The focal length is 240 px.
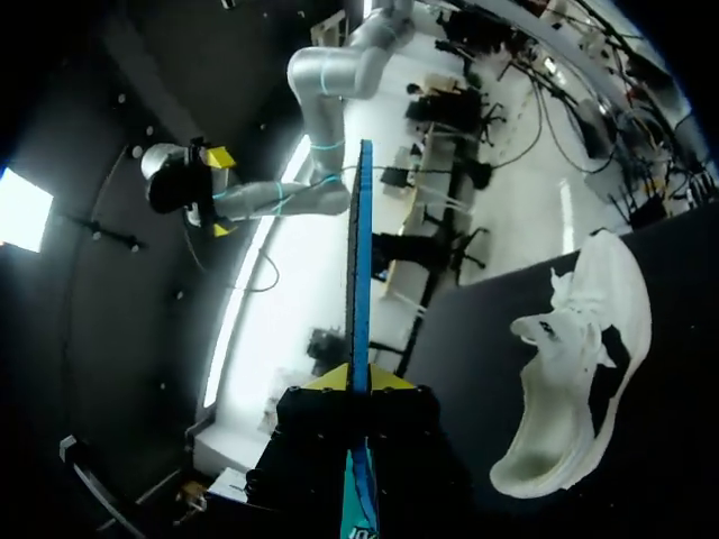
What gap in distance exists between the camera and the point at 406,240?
6.938 feet

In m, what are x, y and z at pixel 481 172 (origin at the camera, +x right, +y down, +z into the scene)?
(1.411, -1.204, 2.324)

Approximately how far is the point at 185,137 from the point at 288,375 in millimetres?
3203

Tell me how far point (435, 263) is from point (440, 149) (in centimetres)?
271.5

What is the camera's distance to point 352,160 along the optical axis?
3.59 meters

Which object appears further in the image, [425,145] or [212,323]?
[425,145]

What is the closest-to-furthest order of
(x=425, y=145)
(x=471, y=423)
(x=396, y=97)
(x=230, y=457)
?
(x=471, y=423) < (x=230, y=457) < (x=425, y=145) < (x=396, y=97)

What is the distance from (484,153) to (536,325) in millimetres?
3323

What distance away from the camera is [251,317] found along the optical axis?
3185mm

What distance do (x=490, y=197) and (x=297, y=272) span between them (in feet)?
8.78

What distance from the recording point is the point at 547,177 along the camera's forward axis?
1.22m

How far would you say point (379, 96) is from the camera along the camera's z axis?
3857 millimetres

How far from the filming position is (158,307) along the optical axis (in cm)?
220.4

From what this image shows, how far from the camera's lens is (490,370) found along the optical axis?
376mm

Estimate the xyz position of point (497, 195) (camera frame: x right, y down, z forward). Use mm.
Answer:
(1400, -816, 2046)

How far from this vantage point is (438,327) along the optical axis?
2.390 feet

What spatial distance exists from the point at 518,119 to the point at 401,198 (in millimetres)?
2122

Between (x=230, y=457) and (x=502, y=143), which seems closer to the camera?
(x=502, y=143)

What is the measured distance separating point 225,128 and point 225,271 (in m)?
2.00

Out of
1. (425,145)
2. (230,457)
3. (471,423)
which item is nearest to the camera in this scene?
(471,423)

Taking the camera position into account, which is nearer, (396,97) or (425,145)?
(425,145)

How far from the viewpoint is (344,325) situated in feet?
10.41

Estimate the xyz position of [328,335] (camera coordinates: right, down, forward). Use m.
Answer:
(-0.368, 0.691, 2.678)
